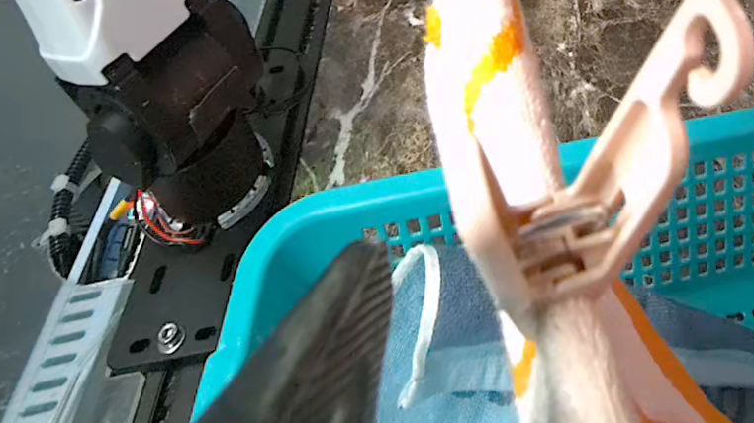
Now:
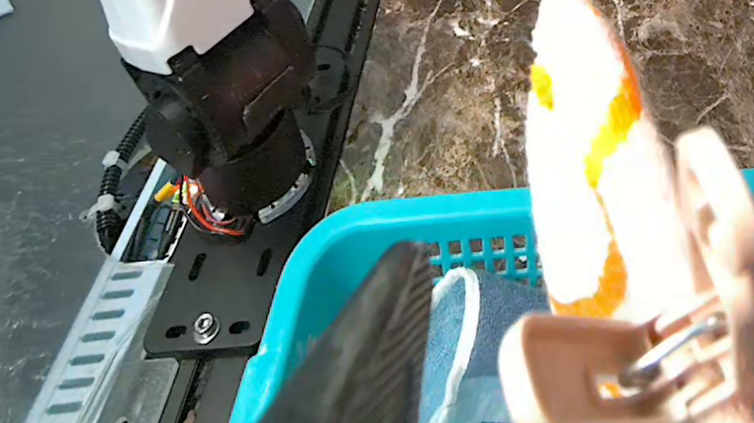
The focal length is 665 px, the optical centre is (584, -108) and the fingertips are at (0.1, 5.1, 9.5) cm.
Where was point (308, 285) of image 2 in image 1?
[265, 278]
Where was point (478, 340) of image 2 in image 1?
[441, 311]
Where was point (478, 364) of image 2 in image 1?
[443, 334]
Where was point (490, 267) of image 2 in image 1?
[450, 241]
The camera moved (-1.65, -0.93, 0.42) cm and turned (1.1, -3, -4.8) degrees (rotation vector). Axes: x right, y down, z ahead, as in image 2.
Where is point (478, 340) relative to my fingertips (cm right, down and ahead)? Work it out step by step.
Match in image 1: (441, 311)
Lens distortion: small, but non-square pixels can throw off triangulation
Depth by eye ≈ 29.9 cm
Right of the camera ≈ -4.8 cm
Down from the camera ≈ 18.8 cm
Offset = (right, down, depth) - fingertips = (-4.8, 18.8, 29.9) - (0.1, 5.1, 9.5) = (-4.9, 13.7, 20.4) cm
Between the fingers? no
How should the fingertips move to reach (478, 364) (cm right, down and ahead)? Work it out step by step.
Match in image 1: (443, 334)
Lens distortion: small, but non-square pixels can throw off triangulation
Depth by eye ≈ 29.9 cm
Right of the camera ≈ -4.8 cm
Down from the camera ≈ 19.8 cm
Offset = (right, down, depth) - fingertips = (-4.8, 19.8, 29.9) - (0.1, 5.1, 9.5) = (-4.9, 14.7, 20.4) cm
Between the fingers? no
